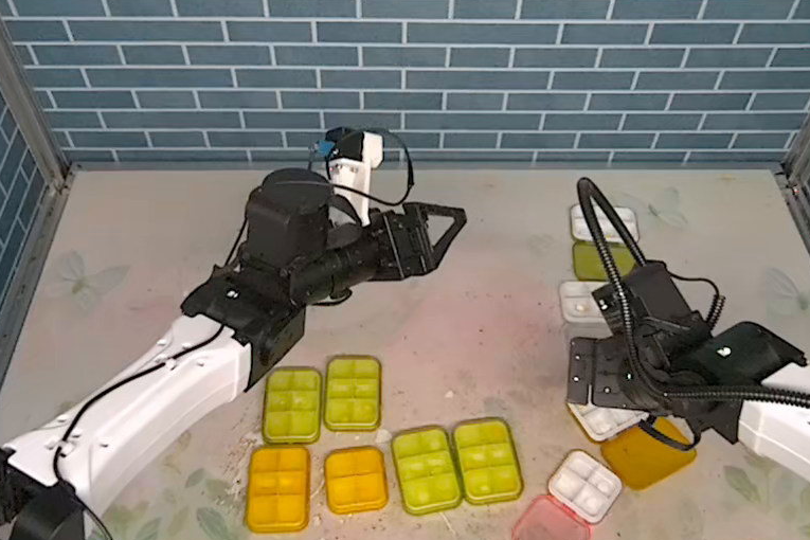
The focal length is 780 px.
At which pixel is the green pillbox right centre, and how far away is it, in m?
(486, 450), 0.920 m
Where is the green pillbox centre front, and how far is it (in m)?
(430, 475), 0.898 m
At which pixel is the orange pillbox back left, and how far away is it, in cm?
(279, 478), 90.2 cm
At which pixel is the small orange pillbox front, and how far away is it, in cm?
(356, 481), 90.0 cm
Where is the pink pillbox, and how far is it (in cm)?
(585, 489), 89.7 cm
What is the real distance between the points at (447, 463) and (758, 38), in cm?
72.4
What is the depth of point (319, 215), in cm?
63.0
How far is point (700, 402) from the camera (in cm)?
57.5
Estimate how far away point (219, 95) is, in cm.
116.5
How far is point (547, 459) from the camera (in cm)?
93.3
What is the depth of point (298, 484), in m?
0.90
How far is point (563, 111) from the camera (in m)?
1.20
